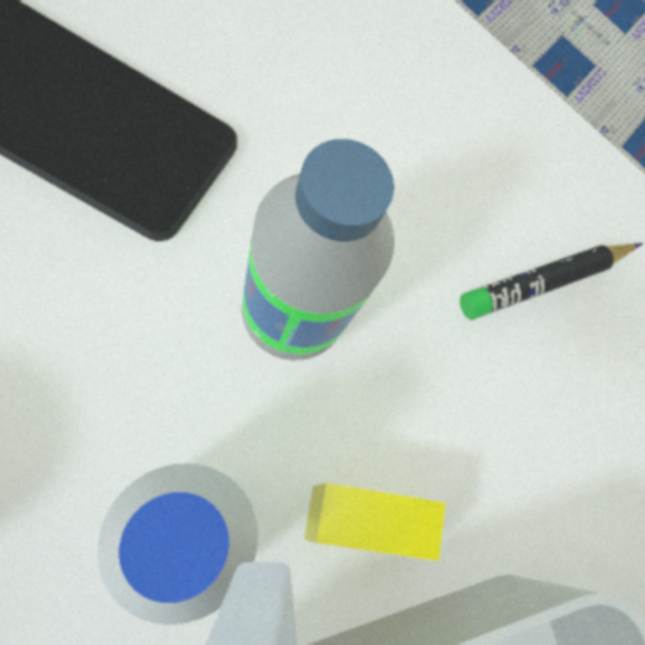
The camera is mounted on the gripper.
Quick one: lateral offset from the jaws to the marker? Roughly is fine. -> 0.06 m right
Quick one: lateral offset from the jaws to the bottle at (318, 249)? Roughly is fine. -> 0.05 m left
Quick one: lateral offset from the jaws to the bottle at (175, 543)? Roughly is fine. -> 0.08 m left
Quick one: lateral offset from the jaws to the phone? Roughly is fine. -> 0.17 m left
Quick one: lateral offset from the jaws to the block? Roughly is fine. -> 0.03 m left
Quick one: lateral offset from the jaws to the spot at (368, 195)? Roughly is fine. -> 0.03 m left
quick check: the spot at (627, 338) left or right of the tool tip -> Right
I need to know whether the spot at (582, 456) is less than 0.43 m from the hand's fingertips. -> Yes
